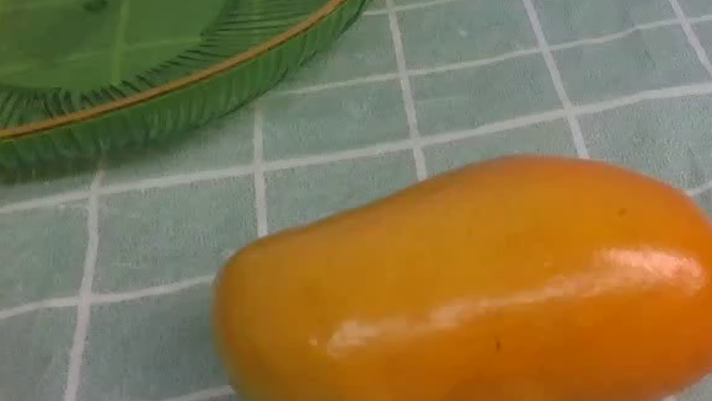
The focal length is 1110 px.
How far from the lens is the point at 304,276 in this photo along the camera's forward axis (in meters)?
0.240

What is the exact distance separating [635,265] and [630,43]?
151 millimetres

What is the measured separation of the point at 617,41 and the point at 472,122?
0.200 ft

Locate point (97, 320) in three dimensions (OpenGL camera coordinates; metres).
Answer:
(-0.068, -0.032, -0.308)

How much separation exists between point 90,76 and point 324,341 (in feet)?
0.653

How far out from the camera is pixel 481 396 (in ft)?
0.755

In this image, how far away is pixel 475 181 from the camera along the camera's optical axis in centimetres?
25.0

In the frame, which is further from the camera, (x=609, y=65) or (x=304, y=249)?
(x=609, y=65)

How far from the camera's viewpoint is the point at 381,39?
1.267ft

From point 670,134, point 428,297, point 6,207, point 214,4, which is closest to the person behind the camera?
point 428,297

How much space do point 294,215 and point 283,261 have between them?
8.1 cm

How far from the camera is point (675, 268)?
228 millimetres

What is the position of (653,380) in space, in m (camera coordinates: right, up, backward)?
(0.063, -0.038, -0.232)

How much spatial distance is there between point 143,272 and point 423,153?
8.8 centimetres

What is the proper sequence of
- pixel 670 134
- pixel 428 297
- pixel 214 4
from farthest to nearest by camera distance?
1. pixel 214 4
2. pixel 670 134
3. pixel 428 297

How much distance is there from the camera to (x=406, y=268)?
0.765ft

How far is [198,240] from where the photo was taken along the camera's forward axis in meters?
0.325

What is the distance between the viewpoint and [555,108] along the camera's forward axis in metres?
0.342

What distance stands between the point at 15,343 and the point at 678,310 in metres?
0.176

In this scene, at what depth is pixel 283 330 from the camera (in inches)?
9.26

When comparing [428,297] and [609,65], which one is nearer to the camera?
[428,297]

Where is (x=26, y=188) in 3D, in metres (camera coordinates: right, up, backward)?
(-0.100, 0.004, -0.356)

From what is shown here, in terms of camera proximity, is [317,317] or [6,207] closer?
[317,317]
